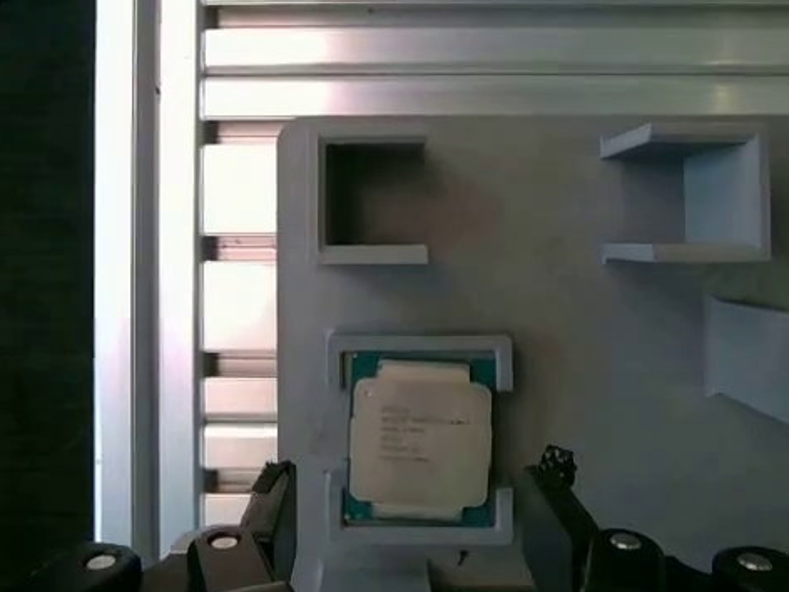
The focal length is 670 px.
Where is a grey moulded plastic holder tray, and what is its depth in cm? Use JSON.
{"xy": [717, 159], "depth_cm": 19.6}
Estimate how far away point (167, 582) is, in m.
0.102
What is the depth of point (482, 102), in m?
0.227
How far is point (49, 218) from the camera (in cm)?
107.5
